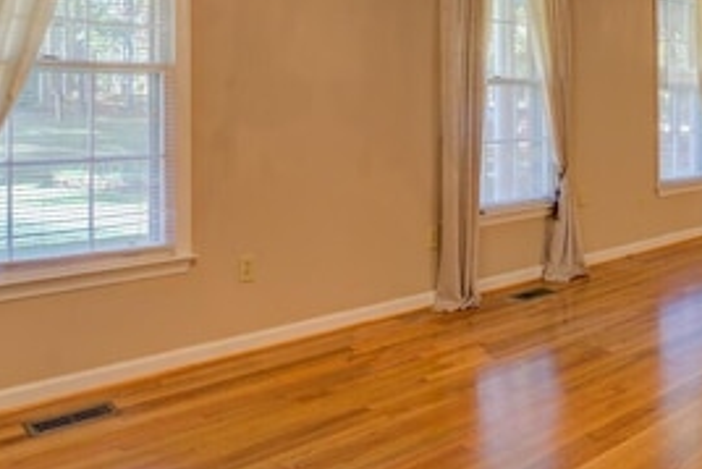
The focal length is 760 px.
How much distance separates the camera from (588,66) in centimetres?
527

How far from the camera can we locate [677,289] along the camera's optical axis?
15.7ft

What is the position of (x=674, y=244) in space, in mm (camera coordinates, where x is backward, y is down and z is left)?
(-6110, 89, -2727)

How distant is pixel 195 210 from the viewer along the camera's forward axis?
3665 mm

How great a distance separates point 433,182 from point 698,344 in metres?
1.72

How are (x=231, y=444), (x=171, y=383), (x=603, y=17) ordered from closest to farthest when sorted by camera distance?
(x=231, y=444), (x=171, y=383), (x=603, y=17)

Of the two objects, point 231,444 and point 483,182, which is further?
point 483,182

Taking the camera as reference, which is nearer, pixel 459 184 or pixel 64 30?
pixel 64 30

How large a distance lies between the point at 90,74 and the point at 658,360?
288cm

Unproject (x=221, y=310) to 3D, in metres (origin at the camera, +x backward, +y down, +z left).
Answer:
(-3.83, 0.34, 0.59)

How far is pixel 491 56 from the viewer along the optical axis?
474cm

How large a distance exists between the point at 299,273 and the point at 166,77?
121 cm

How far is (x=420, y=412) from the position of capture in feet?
10.3

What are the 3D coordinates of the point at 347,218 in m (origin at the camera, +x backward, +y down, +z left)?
(-4.19, -0.10, 0.00)

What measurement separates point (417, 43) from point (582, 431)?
2394 millimetres

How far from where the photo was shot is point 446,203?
449cm

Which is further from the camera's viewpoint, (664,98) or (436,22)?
(664,98)

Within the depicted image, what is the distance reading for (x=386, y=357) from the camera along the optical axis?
378 centimetres

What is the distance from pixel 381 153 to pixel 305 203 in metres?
0.56

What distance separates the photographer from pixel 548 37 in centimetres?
482

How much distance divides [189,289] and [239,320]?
0.32 metres

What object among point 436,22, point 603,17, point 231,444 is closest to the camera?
point 231,444

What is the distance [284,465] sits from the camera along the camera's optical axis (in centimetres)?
277
